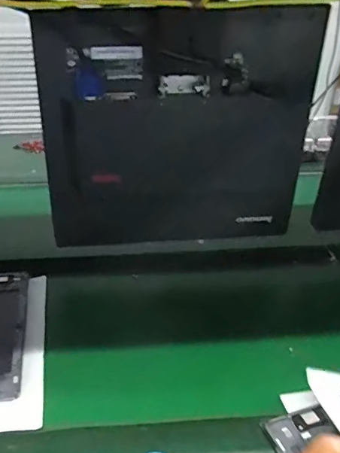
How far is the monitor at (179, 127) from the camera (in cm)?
62.6
